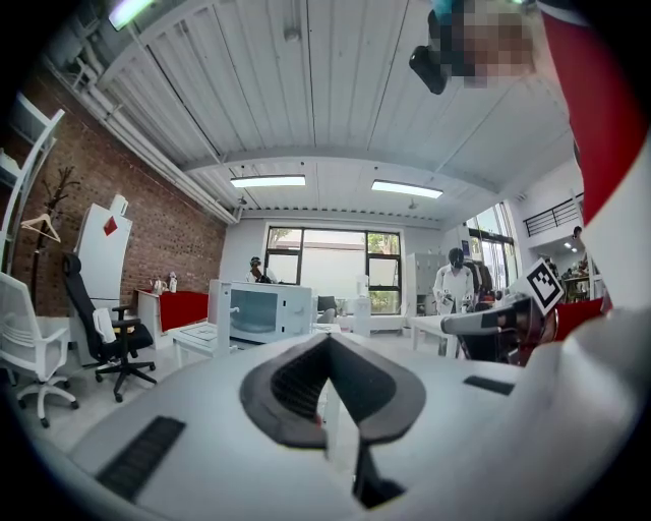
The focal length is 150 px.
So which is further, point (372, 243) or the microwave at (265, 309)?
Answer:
point (372, 243)
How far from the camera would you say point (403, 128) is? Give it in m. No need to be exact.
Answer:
~1.4 m
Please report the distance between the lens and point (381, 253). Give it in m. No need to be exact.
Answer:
~3.9 m
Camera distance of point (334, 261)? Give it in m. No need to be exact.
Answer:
~3.8 m
